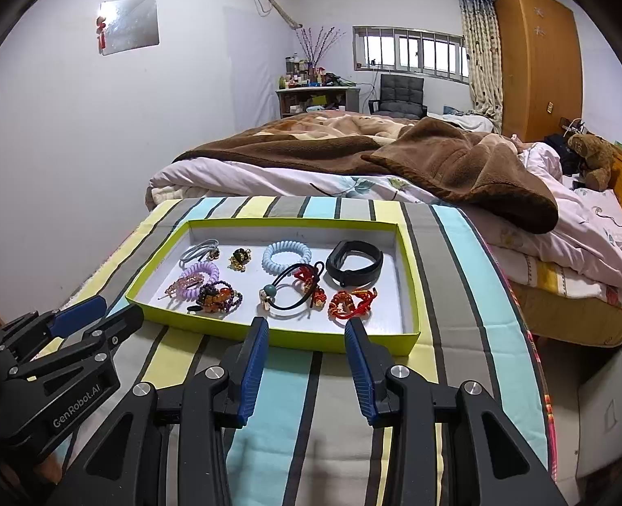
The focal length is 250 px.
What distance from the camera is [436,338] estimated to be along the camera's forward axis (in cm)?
19.3

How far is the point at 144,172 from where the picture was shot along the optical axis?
1147 mm

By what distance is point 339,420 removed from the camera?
0.15 m

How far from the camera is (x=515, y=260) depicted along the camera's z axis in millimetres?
427

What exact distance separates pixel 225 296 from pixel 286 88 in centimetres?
256.4

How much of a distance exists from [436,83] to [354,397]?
271.7cm

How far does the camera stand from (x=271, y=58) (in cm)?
187.5

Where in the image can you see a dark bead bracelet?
(219, 299)

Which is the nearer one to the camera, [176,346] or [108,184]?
[176,346]

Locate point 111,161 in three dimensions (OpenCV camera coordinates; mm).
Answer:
(-1026, -489, 924)

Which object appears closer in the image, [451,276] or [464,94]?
[451,276]

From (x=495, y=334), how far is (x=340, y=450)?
0.569 feet

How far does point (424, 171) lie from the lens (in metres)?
0.55

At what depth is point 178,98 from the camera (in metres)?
1.18

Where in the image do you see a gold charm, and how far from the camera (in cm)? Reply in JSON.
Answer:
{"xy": [240, 259], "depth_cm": 27.6}

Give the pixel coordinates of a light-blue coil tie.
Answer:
[286, 254]

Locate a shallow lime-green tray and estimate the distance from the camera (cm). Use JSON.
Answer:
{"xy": [280, 338], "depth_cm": 18.5}

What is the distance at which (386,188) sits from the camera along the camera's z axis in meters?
0.52

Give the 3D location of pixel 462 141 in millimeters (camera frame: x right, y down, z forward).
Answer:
(438, -325, 577)

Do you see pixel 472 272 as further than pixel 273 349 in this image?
Yes

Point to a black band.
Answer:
(354,263)

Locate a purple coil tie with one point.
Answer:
[203,274]

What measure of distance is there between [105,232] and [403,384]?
1463 millimetres
